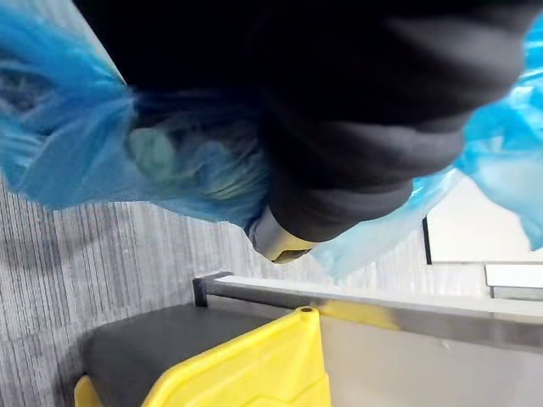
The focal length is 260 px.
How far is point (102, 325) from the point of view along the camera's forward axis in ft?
1.852

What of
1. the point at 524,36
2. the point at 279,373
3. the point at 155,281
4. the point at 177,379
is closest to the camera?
the point at 524,36

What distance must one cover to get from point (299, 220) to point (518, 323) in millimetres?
328

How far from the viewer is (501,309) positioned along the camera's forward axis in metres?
0.296

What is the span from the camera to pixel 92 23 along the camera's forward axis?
79 millimetres

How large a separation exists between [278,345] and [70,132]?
1.091ft

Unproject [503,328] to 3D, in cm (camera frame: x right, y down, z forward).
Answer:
(25.1, 13.0, 28.3)

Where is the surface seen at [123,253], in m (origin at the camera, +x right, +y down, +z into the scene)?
(-0.364, 0.098, 0.606)

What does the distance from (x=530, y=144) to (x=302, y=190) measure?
0.195m

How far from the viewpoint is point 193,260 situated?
0.733m

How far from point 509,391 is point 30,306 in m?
0.757

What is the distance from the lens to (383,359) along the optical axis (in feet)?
1.216

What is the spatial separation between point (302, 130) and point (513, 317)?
0.355m

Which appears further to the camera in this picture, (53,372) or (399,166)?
(53,372)

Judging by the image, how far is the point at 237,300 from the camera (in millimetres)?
574

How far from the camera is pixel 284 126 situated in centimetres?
7.4

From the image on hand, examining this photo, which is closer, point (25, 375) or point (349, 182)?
point (349, 182)

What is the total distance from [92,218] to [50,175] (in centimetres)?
50.7

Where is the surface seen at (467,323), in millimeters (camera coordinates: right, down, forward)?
(227, 134, 306)

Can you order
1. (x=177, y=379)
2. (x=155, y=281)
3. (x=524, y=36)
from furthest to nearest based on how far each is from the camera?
(x=155, y=281) > (x=177, y=379) > (x=524, y=36)

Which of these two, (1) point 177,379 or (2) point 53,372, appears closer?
(1) point 177,379

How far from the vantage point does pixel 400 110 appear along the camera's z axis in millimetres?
61

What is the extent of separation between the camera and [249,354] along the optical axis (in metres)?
0.318
